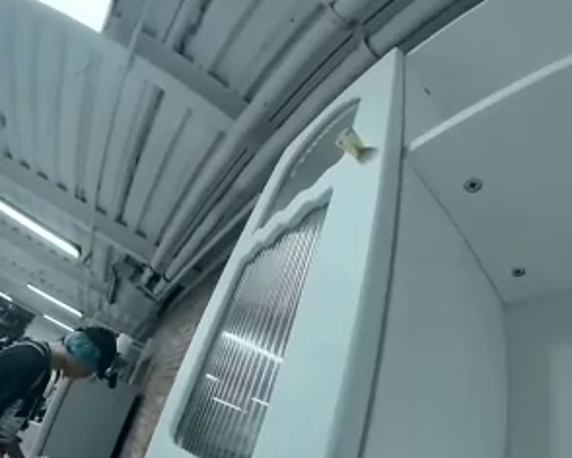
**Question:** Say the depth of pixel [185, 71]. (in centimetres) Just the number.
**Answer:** 154.0

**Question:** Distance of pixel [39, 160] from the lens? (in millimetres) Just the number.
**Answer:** 2470

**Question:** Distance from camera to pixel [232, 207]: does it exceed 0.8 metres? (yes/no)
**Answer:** yes

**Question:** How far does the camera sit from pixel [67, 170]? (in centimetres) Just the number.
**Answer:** 248.5

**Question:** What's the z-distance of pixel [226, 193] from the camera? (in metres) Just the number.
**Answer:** 1.690

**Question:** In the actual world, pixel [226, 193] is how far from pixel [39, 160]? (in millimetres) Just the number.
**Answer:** 2226

